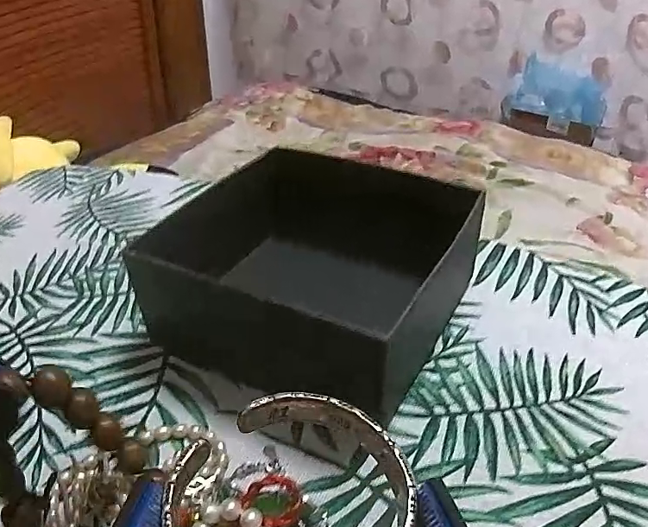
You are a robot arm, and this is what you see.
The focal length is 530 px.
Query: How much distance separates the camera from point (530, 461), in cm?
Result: 19.5 cm.
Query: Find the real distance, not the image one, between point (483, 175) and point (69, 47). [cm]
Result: 97.3 cm.
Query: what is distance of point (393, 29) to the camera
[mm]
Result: 1961 mm.
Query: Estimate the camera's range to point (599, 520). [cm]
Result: 16.9 cm.
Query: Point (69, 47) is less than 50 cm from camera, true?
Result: No.
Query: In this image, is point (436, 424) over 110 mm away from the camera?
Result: Yes.
